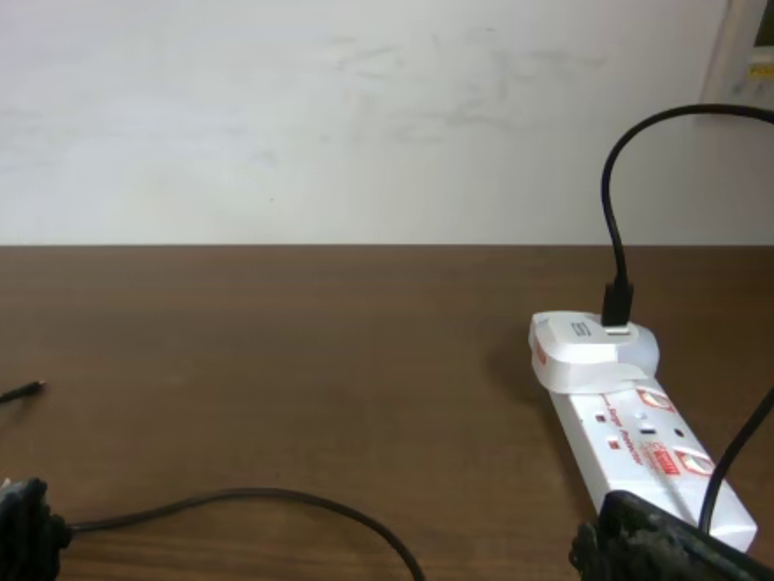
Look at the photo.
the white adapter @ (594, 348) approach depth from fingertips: 23.1 centimeters
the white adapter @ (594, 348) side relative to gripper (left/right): right
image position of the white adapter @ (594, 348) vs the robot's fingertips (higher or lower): higher
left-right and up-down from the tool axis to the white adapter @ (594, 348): right 16.0 centimeters, down 9.5 centimeters
